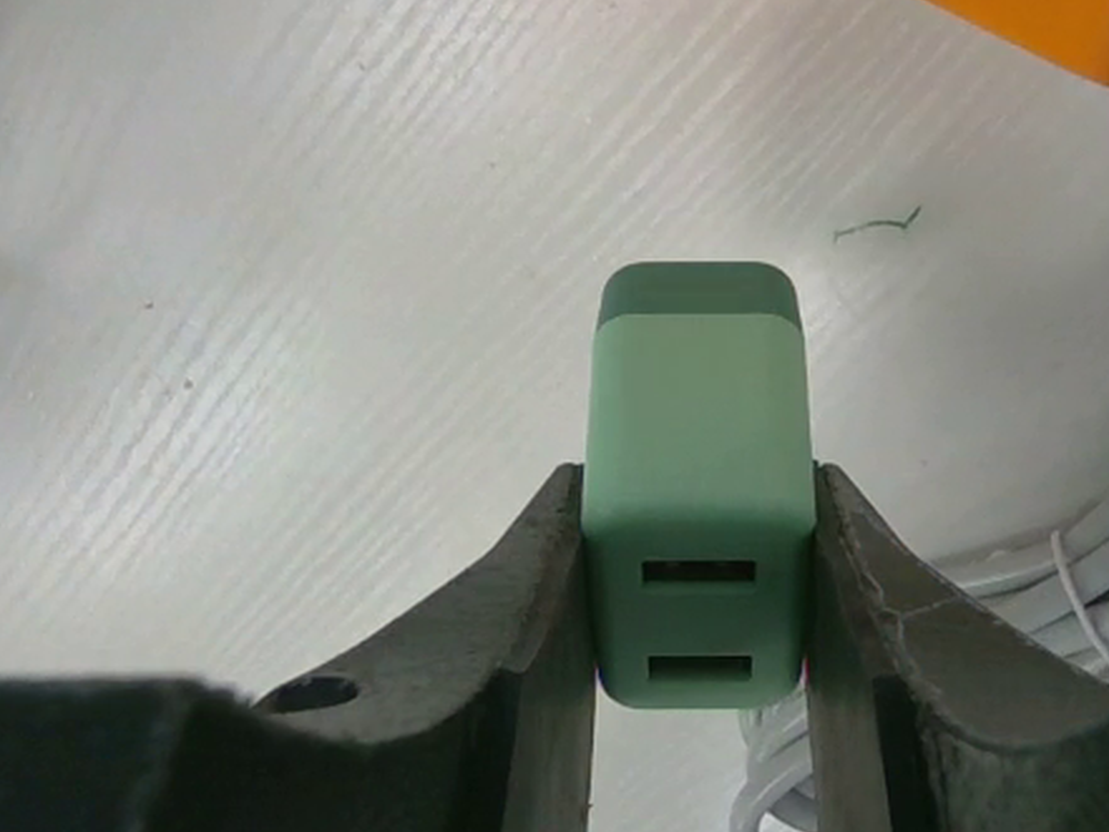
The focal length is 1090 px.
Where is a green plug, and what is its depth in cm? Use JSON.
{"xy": [700, 458], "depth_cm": 11.7}
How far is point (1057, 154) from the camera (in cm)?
18.8
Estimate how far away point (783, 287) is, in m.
0.138
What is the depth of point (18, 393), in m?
0.277
